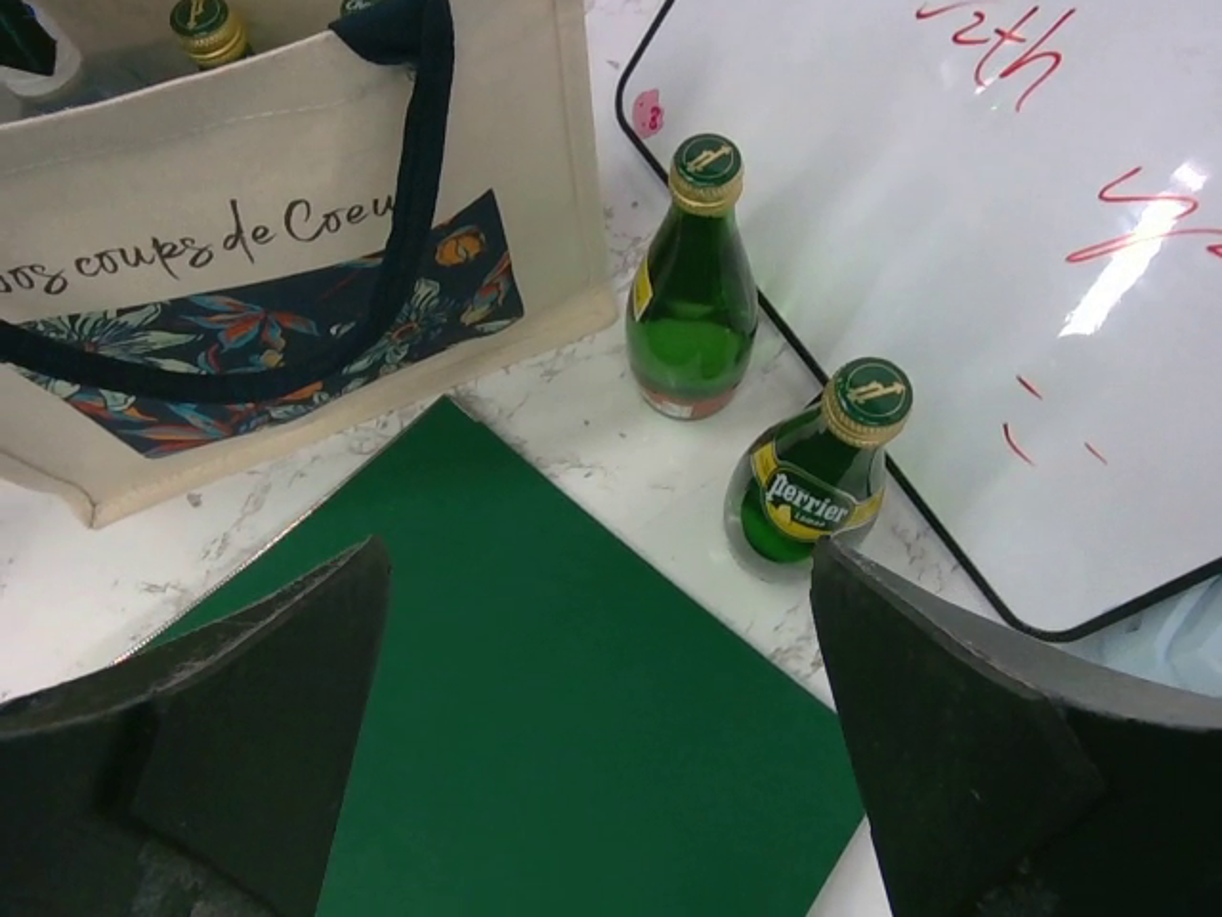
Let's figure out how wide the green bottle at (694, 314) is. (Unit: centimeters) Around 5.2 centimeters.
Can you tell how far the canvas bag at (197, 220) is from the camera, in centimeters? Around 25.9 centimeters.
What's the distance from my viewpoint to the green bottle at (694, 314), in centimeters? Around 34.1 centimeters.
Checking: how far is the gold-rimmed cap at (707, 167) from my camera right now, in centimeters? Around 27.6 centimeters.
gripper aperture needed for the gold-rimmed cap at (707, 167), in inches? Around 1.1 inches.
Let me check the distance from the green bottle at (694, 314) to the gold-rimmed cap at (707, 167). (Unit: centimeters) Around 7.8 centimeters.
